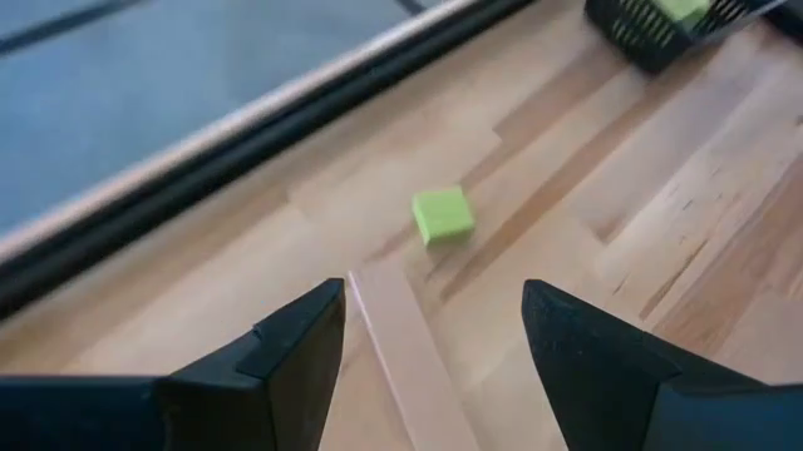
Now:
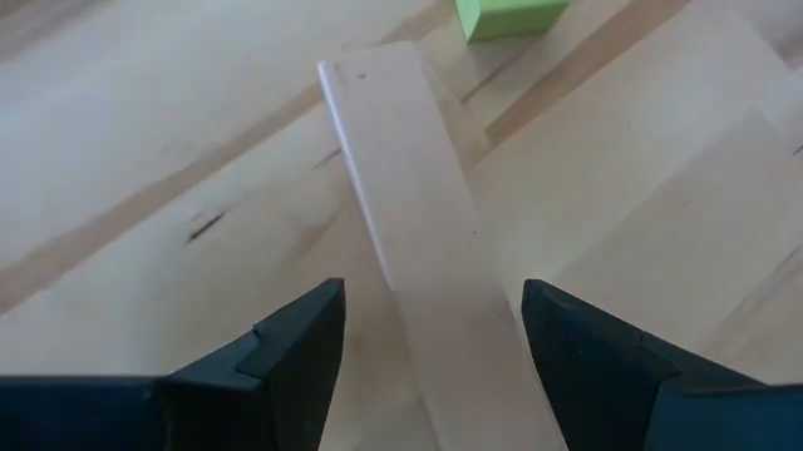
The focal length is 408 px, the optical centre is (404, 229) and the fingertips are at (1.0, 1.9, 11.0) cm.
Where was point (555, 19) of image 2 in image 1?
[471, 233]
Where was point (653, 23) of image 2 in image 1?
[526, 226]
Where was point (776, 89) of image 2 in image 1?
[598, 257]
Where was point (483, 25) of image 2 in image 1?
[433, 239]
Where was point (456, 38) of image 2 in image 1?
[418, 244]
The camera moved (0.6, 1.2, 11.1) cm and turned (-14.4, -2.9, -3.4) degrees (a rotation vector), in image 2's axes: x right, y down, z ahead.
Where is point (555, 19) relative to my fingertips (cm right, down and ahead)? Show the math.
Match in image 1: (471, 233)
Lens distortion: small
Corrected for the turn = (471, 233) rotated by (14.4, 2.9, 3.4) degrees = (498, 133)
Shift in y = 133 − 19 = 114 px
Pixels from centre = 133 − 229 = -96 px
Depth = (focal length × move down − pixels from centre × move ahead) / shift = (408 × 1.2 − (-96) × 11.1) / 114 = (489.6 − (-1065.6)) / 114 = 1555.2 / 114 = 13.6 cm
Right of the camera ≈ 5.1 cm
Down from the camera ≈ -7.1 cm
Offset = (right, down, depth) − fingertips = (5.1, -7.1, 13.6) − (1.0, 1.9, 11.0) = (4.1, -9.0, 2.6) cm
Between the fingers? no
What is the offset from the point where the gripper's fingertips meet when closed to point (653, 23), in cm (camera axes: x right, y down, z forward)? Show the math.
Match in image 1: (526, 226)
Lens distortion: small
Corrected for the turn = (526, 226) rotated by (14.4, 2.9, 3.4) degrees = (556, 129)
Shift in y = 129 − 23 = 106 px
Pixels from centre = 129 − 229 = -100 px
Depth = (focal length × move down − pixels from centre × move ahead) / shift = (408 × 1.2 − (-100) × 11.1) / 106 = (489.6 − (-1110)) / 106 = 1599.6 / 106 = 15.1 cm
Right of the camera ≈ 9.3 cm
Down from the camera ≈ -7.8 cm
Offset = (right, down, depth) − fingertips = (9.3, -7.8, 15.1) − (1.0, 1.9, 11.0) = (8.3, -9.7, 4.1) cm
Between the fingers? no
